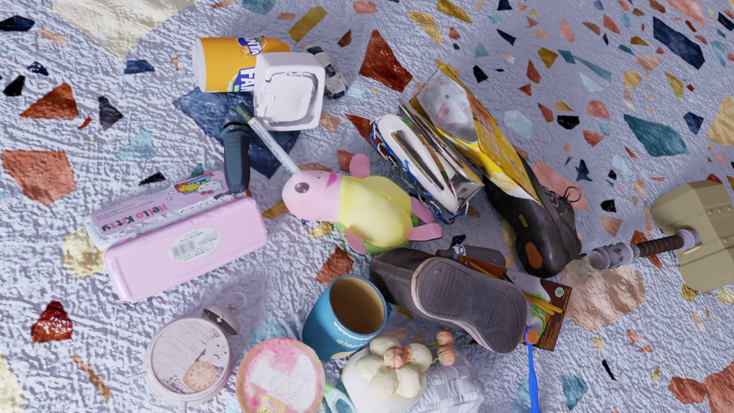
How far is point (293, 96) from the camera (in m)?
0.74
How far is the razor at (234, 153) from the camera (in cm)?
73.4
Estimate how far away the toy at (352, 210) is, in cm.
76.3
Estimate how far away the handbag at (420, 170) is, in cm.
77.6
